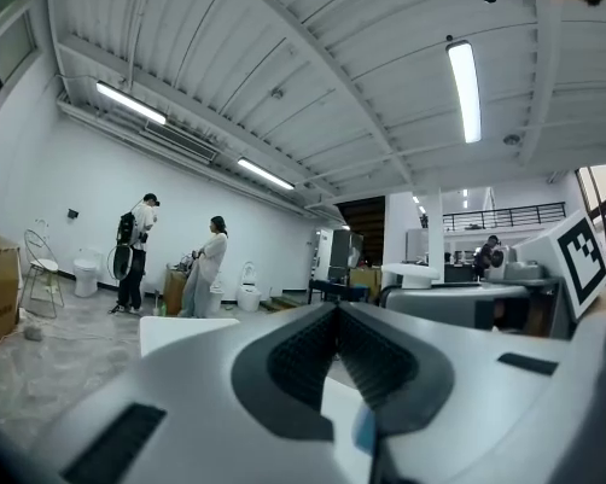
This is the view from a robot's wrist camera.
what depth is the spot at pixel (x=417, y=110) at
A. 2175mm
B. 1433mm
B
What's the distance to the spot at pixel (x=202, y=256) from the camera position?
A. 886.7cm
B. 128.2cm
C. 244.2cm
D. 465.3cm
C
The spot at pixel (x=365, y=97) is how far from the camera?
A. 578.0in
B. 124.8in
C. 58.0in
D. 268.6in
C
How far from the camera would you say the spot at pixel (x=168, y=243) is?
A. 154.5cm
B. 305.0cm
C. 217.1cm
B
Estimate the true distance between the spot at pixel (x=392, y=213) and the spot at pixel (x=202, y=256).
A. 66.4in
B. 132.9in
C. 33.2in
B
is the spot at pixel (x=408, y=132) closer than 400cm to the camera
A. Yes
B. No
A
